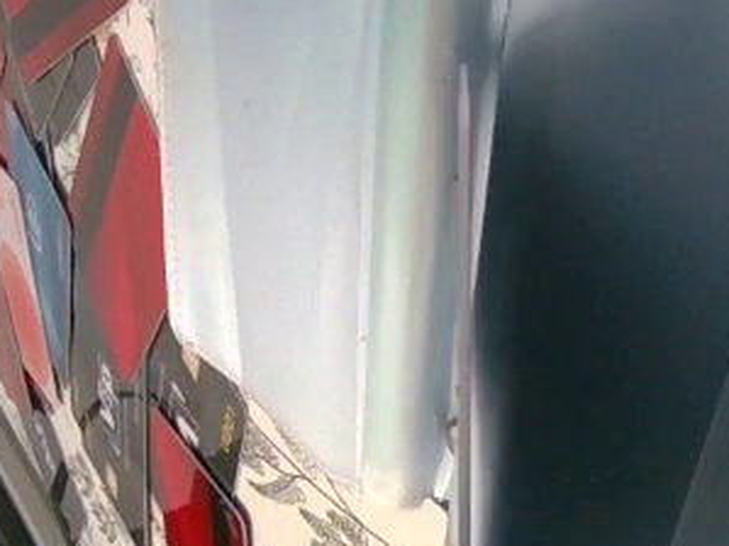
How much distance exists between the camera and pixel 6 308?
0.416 meters

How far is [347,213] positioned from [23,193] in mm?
236

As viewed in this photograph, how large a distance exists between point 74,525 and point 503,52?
0.362 metres

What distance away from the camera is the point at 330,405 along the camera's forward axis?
0.144 meters

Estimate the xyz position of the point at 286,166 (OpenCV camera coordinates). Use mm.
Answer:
(-10, -14, 138)

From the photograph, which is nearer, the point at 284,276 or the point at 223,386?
the point at 284,276

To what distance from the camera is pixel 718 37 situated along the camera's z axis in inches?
3.26

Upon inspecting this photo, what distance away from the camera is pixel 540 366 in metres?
0.111

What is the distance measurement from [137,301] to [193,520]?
57mm

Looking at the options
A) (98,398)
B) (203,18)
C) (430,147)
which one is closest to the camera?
(430,147)

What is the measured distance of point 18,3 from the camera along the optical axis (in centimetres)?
29.4

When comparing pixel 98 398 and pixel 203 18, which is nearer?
pixel 203 18

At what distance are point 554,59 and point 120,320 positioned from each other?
20.4 centimetres

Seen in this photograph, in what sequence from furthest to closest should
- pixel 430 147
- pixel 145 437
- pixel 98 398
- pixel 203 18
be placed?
pixel 98 398 > pixel 145 437 > pixel 203 18 > pixel 430 147

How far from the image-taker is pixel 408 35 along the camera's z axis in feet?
0.374

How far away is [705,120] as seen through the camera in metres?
0.085

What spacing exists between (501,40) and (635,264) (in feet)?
0.105

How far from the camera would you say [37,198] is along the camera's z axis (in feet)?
1.065

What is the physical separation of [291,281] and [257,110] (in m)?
0.023

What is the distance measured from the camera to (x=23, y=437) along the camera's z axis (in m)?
0.463

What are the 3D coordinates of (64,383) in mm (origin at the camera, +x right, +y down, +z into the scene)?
(-100, 37, 363)

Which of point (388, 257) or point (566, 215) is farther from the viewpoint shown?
point (388, 257)

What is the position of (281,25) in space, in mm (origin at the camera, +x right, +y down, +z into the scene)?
(-10, -31, 131)
